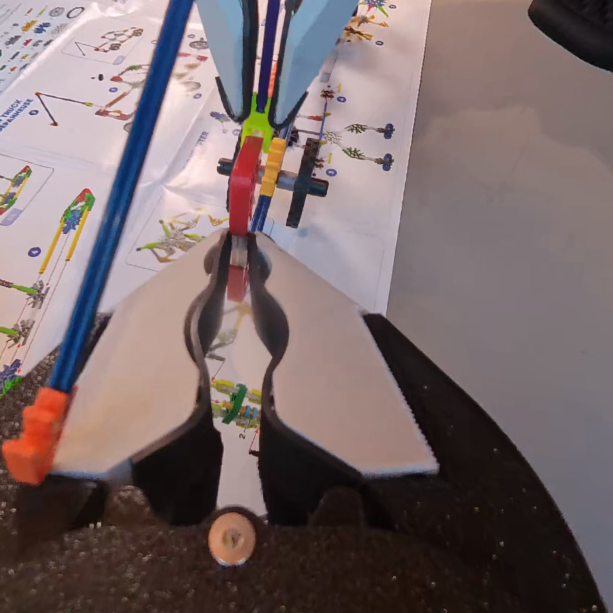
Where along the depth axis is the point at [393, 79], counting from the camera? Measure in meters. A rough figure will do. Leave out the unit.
0.32
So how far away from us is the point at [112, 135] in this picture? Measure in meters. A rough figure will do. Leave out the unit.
0.26
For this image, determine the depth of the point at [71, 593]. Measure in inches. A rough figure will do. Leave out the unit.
2
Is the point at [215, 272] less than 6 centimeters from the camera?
nope
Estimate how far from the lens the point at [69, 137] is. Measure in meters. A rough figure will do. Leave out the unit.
0.25
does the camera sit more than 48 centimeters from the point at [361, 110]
nope
